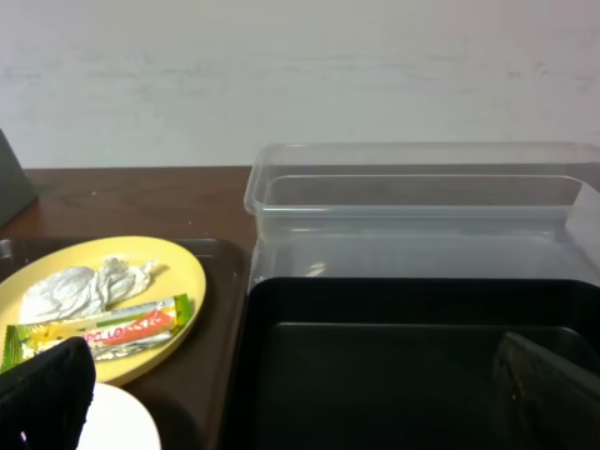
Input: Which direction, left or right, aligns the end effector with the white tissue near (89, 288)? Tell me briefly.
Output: Left, that's it.
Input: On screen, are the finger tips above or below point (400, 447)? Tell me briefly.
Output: In the picture, the finger tips are above point (400, 447).
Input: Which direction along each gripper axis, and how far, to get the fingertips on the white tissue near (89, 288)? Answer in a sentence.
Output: You'd move 6.3 inches to the left, 4.5 inches down and 8.0 inches forward.
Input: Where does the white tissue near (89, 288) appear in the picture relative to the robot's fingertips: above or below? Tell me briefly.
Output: The white tissue near (89, 288) appears above the robot's fingertips in the picture.
